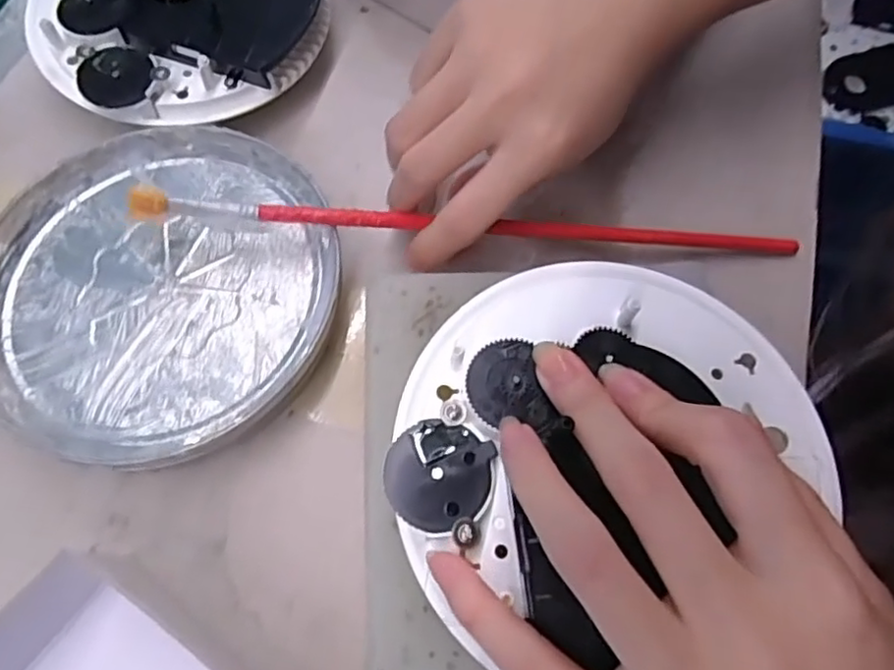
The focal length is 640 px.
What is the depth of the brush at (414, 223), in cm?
24.4
